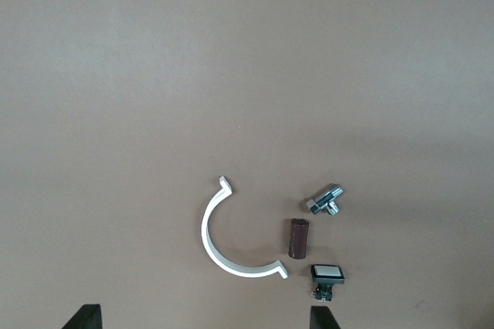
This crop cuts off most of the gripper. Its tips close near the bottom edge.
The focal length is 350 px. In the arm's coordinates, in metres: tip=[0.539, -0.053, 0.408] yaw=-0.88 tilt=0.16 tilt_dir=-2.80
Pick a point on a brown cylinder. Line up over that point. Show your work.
Brown cylinder: at (299, 225)
Where the gripper would land: (235, 169)
Offset right in the picture ≈ 0.100 m
Offset up in the picture ≈ -0.086 m
Picture right, in the arm's axes = (cos(yaw), sin(yaw)) = (cos(-0.88), sin(-0.88)) = (0.637, -0.771)
Picture up, in the arm's axes = (-sin(yaw), cos(yaw)) = (0.771, 0.637)
Move = offset right × picture right + offset up × picture up = 0.100 × (0.637, -0.771) + (-0.086) × (0.771, 0.637) = (-0.003, -0.132) m
Goal = tip + move = (0.539, -0.053) + (-0.003, -0.132) = (0.536, -0.185) m
Distance to move = √((-0.003)² + (-0.132)²) = 0.132 m
Lined up to begin with (within 0.02 m)? 0.132 ≥ 0.02, so no
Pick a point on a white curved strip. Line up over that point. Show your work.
White curved strip: at (274, 268)
Where the gripper would land: (235, 169)
Offset right in the picture ≈ 0.063 m
Offset up in the picture ≈ -0.164 m
Picture right, in the arm's axes = (cos(yaw), sin(yaw)) = (cos(-0.88), sin(-0.88)) = (0.637, -0.771)
Picture up, in the arm's axes = (-sin(yaw), cos(yaw)) = (0.771, 0.637)
Move = offset right × picture right + offset up × picture up = 0.063 × (0.637, -0.771) + (-0.164) × (0.771, 0.637) = (-0.086, -0.153) m
Goal = tip + move = (0.539, -0.053) + (-0.086, -0.153) = (0.453, -0.206) m
Distance to move = √((-0.086)² + (-0.153)²) = 0.176 m
Lined up to begin with (within 0.02 m)? 0.176 ≥ 0.02, so no
